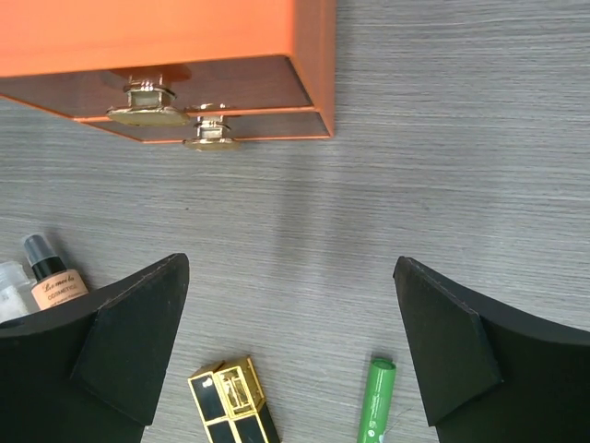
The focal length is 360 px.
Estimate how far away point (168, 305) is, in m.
0.127
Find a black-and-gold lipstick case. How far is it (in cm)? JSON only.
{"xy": [235, 402], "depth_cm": 27.0}
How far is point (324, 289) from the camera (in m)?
0.276
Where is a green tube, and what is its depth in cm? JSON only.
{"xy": [375, 399], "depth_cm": 25.3}
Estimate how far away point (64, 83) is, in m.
0.165
